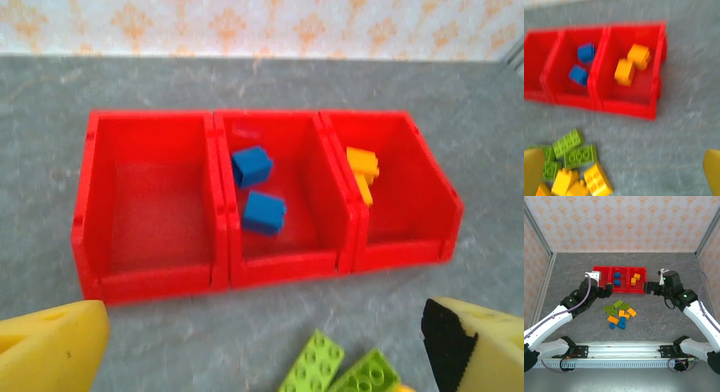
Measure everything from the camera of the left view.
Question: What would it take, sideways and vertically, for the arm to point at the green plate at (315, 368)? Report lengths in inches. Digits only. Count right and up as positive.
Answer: (1.8, -7.1)

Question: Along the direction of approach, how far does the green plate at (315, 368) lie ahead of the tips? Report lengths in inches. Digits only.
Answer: 4.6

